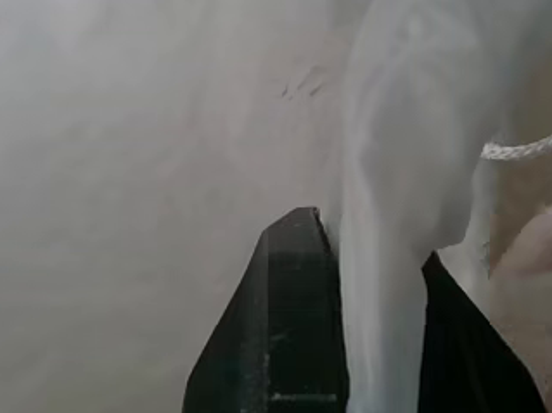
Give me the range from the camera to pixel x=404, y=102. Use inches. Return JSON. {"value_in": 3.0}
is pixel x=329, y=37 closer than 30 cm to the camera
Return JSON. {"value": true}
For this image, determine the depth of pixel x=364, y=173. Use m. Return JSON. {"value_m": 0.071}
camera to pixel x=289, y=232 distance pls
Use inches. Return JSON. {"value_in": 3.0}
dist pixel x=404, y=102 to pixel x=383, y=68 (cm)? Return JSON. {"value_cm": 0.8}
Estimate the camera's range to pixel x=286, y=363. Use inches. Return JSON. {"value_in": 2.4}
